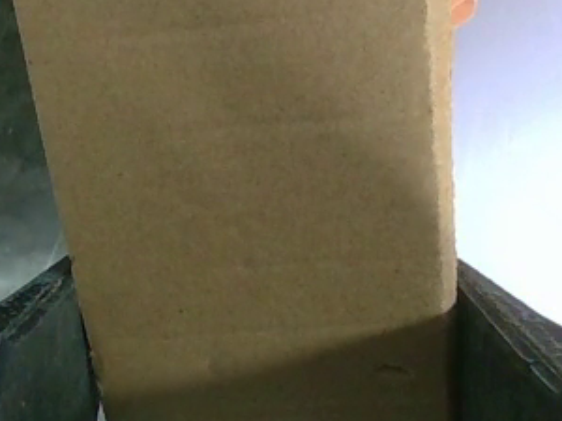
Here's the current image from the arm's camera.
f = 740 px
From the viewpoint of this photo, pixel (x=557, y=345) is 10.0 centimeters away.
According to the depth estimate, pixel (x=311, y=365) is 12.6 centimeters from the camera.
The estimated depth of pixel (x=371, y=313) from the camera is 12.2 centimeters.
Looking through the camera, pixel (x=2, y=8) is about 22.2 centimeters away.
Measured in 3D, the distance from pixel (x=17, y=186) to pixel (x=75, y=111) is 14.8 centimeters.
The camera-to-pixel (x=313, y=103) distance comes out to 11.1 centimeters.
